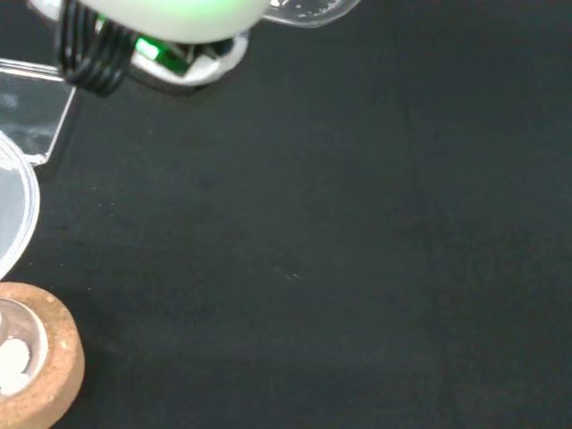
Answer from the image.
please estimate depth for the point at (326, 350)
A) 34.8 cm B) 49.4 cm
A) 34.8 cm
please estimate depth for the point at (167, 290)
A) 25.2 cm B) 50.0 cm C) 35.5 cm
C) 35.5 cm
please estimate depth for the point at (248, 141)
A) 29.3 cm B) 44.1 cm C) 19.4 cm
B) 44.1 cm
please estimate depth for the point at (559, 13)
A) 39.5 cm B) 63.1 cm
B) 63.1 cm
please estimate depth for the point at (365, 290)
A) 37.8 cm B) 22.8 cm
A) 37.8 cm
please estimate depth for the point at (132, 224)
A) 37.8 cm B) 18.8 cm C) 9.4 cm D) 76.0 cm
A) 37.8 cm
